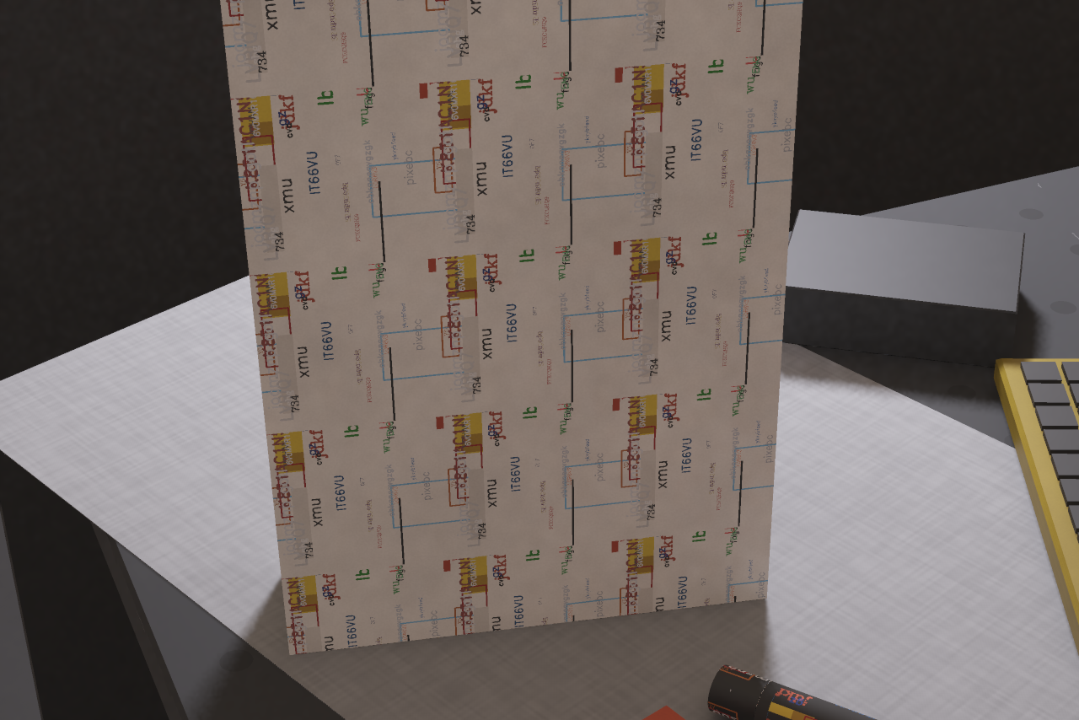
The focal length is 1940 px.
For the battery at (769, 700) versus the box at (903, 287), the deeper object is the box.
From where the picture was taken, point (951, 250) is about 96.9 cm away.
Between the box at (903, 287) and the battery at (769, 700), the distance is 29.1 cm.
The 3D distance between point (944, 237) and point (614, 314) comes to 33.1 cm.
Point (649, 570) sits 76.9 cm from the camera.
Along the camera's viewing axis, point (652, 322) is 70.9 cm out.
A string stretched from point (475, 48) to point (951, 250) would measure 40.0 cm.
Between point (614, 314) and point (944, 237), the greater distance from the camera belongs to point (944, 237).
